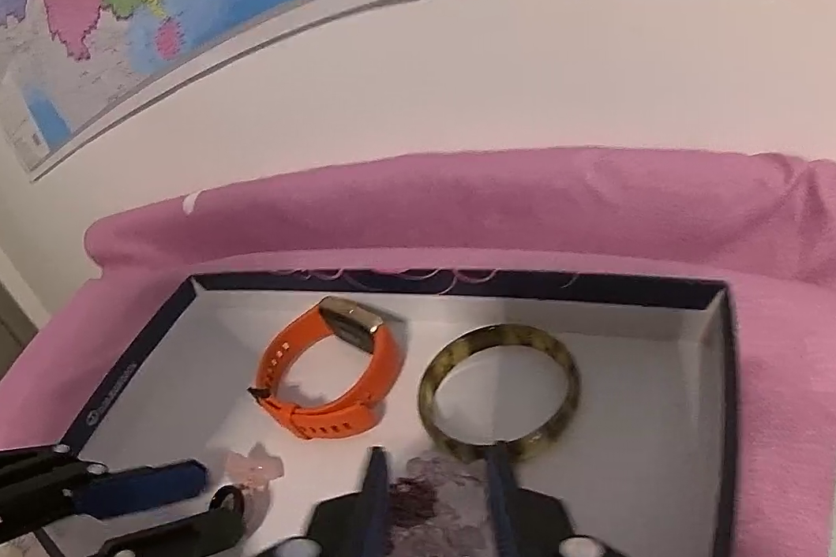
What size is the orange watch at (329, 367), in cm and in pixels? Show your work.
Physical size ≈ 6.3 cm
Endpoints: (299, 437), (357, 303)
Size in pixels = √((357 − 299)² + (437 − 303)²) = 146 px
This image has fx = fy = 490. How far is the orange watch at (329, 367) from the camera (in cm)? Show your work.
Depth = focal length × physical size / size in pixels = 490 × 6.3 / 146 = 21.1 cm
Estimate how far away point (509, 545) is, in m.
0.084
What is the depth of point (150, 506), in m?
0.167
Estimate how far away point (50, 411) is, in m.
0.288
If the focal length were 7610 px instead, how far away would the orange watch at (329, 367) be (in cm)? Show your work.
Depth = focal length × physical size / size in pixels = 7610 × 6.3 / 146 = 328.4 cm
